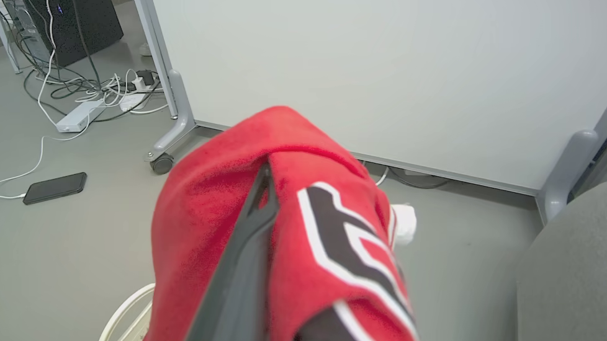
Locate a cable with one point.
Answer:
(12, 196)

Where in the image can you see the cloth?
(213, 231)

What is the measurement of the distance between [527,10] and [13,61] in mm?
2217

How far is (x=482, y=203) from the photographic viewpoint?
2.433 feet

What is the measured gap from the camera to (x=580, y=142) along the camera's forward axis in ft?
1.85

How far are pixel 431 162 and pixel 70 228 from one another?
88.7 cm

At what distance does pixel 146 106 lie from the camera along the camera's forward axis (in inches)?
45.00

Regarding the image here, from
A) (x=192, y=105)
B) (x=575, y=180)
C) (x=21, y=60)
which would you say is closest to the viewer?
(x=575, y=180)

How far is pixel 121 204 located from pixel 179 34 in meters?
0.47

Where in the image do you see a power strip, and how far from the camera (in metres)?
(77, 116), 1.070 metres

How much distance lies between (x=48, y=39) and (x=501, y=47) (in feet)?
6.24

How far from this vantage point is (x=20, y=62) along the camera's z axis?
5.035 ft

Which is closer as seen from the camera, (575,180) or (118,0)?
(575,180)

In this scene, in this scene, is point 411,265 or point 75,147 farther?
point 75,147

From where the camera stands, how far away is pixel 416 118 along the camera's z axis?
65.6cm

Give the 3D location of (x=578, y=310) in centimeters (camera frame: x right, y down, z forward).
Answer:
(27.3, 13.9, 30.8)

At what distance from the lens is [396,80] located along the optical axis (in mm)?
617

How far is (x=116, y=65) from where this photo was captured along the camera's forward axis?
1559 mm

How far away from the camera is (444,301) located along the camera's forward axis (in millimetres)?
573

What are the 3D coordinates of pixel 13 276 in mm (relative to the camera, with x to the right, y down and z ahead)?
(-637, 236, 616)
